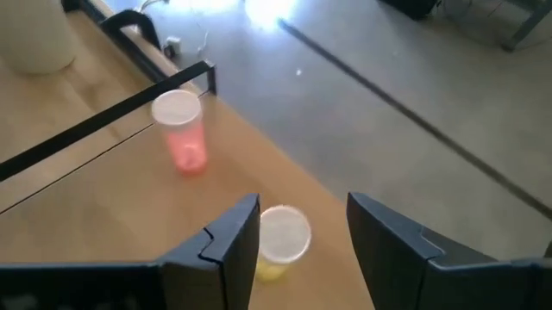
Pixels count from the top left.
Estimate the real-world distance between the yellow bottle located at 280,237 and the surface at 242,287. Use a full sentence.
Answer: The distance separating the yellow bottle located at 280,237 and the surface at 242,287 is roughly 0.05 m.
please estimate depth for the yellow bottle located at 280,237
Use a full sentence.
Answer: The z-distance from the camera to the yellow bottle located at 280,237 is 0.12 m.
camera to the red-pink bottle located at 183,129 distance pls
Use a full sentence.
Answer: Along the camera's viewing axis, the red-pink bottle located at 183,129 is 0.16 m out.
